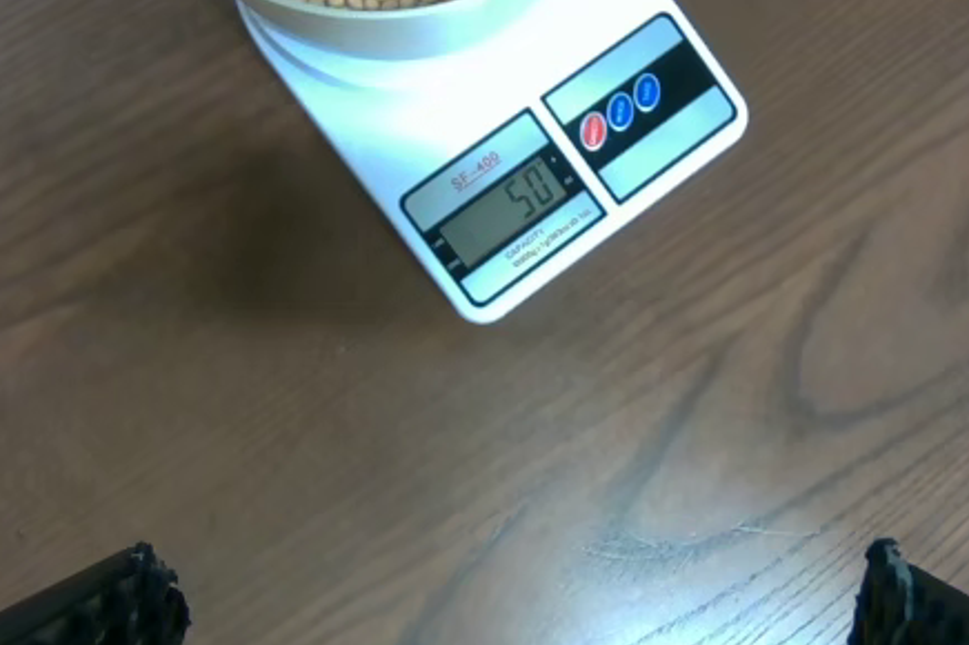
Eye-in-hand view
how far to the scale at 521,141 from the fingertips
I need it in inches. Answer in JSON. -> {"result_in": 9.2}
